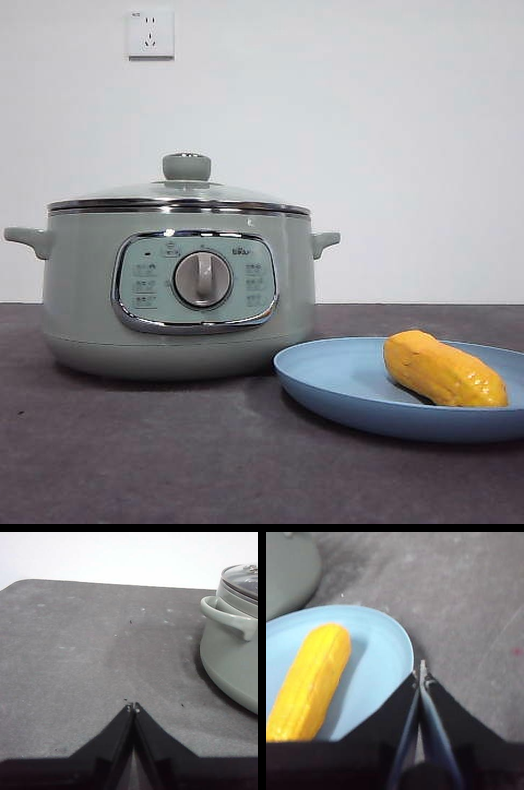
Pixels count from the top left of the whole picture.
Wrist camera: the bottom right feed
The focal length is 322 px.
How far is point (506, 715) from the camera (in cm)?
24.7
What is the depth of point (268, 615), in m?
0.348
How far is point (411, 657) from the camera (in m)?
0.281
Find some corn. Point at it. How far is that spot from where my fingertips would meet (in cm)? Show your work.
Where the fingertips would meet: at (420, 679), depth ~ 13.4 cm
Corn: at (310, 679), depth ~ 25.3 cm
Forward = object depth - fingertip depth = 25.3 - 13.4 = 11.9 cm
Right of the fingertips ~ -8.6 cm
Down from the fingertips ~ 2.3 cm
Straight-line distance = sqrt(forward**2 + right**2 + down**2) = sqrt(11.9**2 + (-8.6)**2 + 2.3**2) = 14.9 cm
